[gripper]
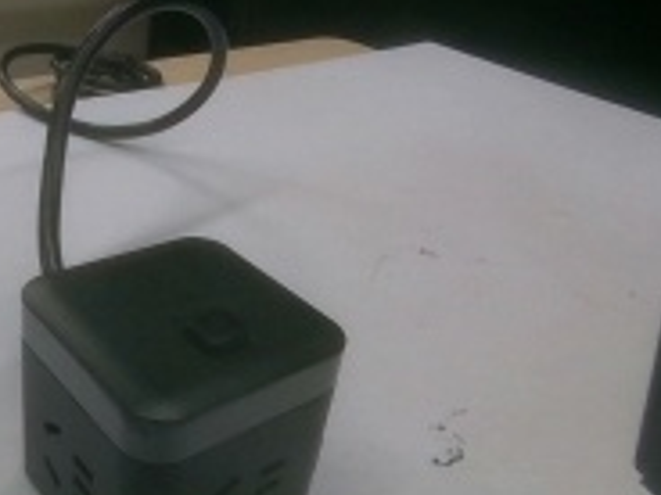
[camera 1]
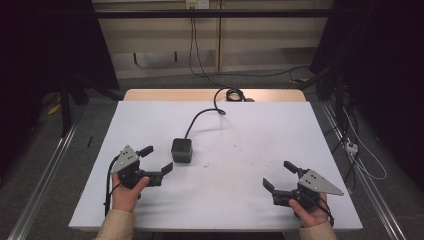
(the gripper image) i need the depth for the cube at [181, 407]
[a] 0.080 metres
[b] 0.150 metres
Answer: [b]
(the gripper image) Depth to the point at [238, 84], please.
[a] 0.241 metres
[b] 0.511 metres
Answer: [b]
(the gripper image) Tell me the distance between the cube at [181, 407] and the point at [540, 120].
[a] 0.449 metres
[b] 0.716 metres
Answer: [a]
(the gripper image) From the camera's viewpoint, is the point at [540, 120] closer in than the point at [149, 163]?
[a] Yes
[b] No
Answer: [b]
